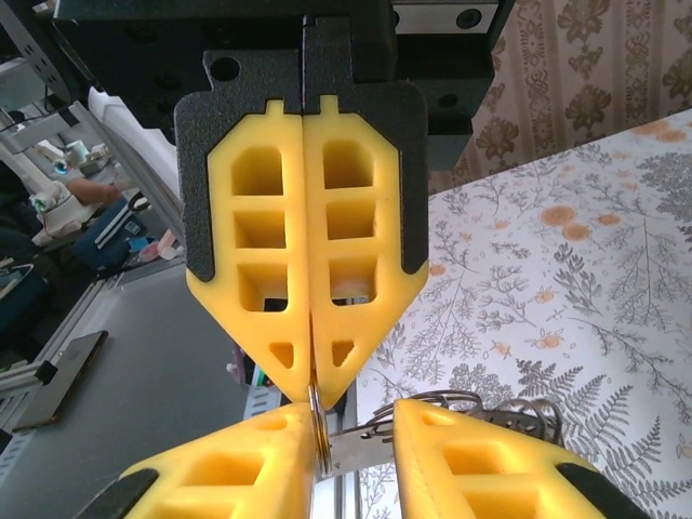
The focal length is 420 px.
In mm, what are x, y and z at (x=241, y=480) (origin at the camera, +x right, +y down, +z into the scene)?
(-19, 39, 73)

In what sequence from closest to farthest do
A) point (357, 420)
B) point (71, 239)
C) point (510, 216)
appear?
point (357, 420), point (510, 216), point (71, 239)

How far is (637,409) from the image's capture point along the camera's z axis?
1.046ft

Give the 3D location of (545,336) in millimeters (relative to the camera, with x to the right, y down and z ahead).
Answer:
(185, 73, 397)

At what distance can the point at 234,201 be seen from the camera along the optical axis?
0.086 meters

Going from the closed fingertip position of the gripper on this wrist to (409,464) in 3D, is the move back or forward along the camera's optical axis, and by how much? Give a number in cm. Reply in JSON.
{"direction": "back", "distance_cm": 2.4}

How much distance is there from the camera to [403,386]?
412mm

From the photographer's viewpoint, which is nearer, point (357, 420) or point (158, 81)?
point (158, 81)

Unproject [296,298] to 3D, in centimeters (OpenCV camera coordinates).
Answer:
(-1.1, 0.8, 8.8)

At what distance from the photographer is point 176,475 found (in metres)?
0.063

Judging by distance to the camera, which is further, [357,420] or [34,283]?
[34,283]

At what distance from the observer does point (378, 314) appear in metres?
0.089

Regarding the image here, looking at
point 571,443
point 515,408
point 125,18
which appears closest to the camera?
point 125,18

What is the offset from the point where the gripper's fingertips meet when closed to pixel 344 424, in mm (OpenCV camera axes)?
(-6, 123, 312)

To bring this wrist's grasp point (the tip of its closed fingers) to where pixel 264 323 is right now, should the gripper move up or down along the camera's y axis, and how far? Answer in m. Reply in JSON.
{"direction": "up", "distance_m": 0.022}

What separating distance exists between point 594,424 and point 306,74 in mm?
350

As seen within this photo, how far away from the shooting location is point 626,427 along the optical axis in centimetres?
31.2

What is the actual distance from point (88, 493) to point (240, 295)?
515mm

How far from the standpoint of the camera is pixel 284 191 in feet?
0.284

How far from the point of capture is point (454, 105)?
0.403 feet

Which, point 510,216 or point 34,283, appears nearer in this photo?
point 510,216

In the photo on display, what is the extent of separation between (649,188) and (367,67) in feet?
1.774

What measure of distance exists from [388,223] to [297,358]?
0.034 m

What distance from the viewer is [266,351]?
8.9 centimetres

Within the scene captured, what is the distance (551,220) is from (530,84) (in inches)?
9.79

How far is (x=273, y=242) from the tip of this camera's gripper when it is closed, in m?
0.044

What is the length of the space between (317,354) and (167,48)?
75mm
